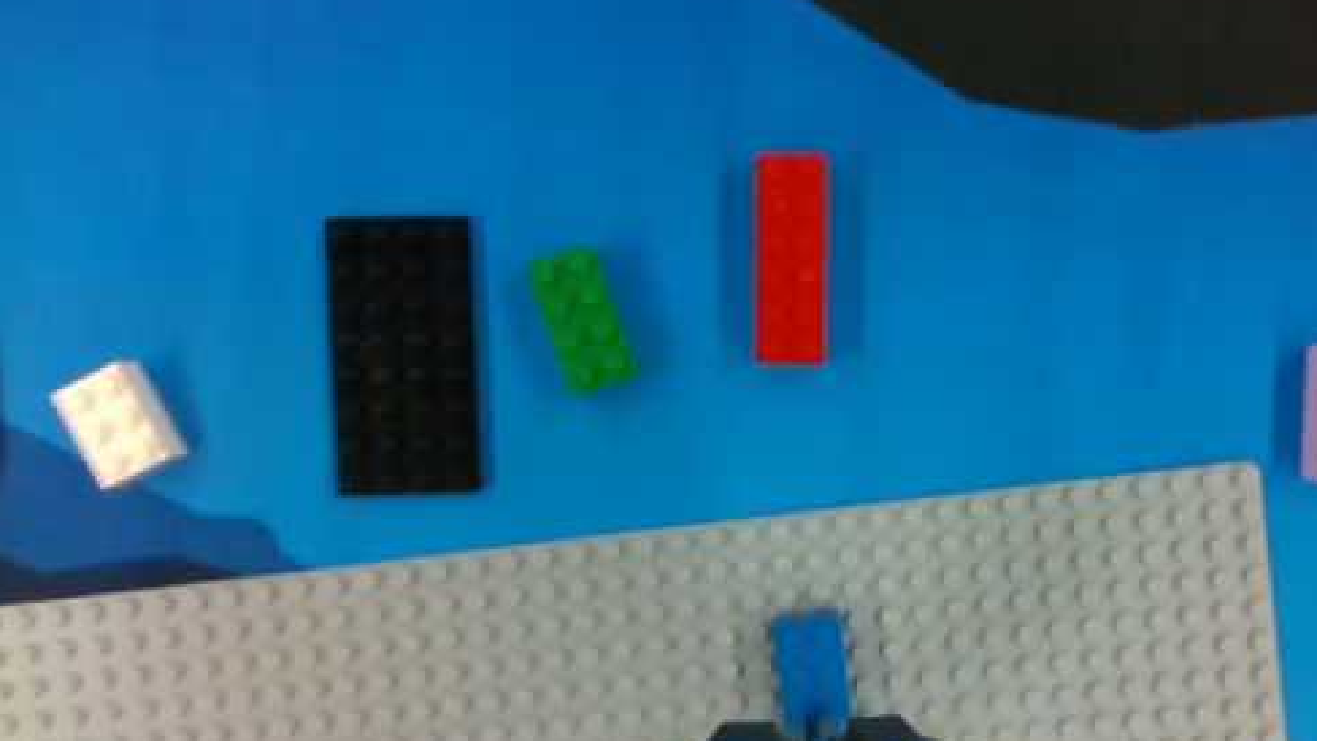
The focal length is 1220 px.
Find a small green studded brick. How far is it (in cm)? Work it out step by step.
Position in the image: (571, 290)
Endpoints: (556, 254), (606, 386)
Apparent size = √((606 − 556)² + (386 − 254)²) = 141 px
True size ≈ 3.2 cm
Distance from the camera = focal length × true size ÷ apparent size = 1220 × 3.2 ÷ 141 = 27.7 cm
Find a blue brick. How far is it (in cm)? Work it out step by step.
Position in the image: (809, 631)
Endpoints: (779, 673), (846, 666)
Apparent size = √((846 − 779)² + (673 − 666)²) = 67 px
True size ≈ 1.6 cm
Distance from the camera = focal length × true size ÷ apparent size = 1220 × 1.6 ÷ 67 = 29.1 cm
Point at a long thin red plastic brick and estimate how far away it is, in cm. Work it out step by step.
Position in the image: (788, 171)
Endpoints: (791, 155), (791, 363)
Apparent size = 363 − 155 = 208 px
True size ≈ 4.8 cm
Distance from the camera = focal length × true size ÷ apparent size = 1220 × 4.8 ÷ 208 = 28.2 cm
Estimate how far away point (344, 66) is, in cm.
28.1
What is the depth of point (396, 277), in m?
0.28
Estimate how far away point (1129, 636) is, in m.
0.29
